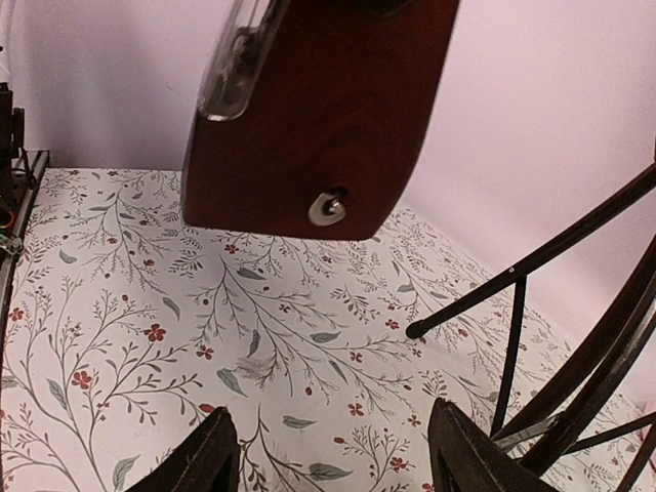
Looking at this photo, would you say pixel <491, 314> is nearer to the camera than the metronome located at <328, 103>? no
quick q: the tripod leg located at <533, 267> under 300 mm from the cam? yes
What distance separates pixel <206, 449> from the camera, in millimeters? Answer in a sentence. Pixel <206, 449> appears at a camera distance of 71 mm.
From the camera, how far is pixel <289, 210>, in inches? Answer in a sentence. Pixel <289, 210> sits 5.9 in from the camera.
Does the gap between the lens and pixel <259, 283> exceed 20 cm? yes
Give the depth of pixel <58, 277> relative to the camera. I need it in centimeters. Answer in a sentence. Measured from the camera, pixel <58, 277> is 26.1 cm away.
